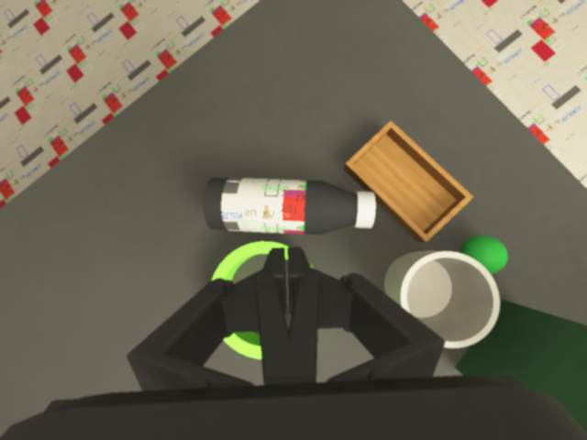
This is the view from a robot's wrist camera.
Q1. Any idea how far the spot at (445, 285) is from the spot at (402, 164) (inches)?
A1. 4.4

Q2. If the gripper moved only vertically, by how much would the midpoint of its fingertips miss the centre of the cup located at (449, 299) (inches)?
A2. 4.2

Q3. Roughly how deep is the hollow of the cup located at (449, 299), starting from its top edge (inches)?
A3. 1.9

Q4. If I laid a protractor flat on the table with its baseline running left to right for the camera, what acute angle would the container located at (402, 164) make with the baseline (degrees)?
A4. 47

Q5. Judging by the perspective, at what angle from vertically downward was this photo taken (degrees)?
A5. 7

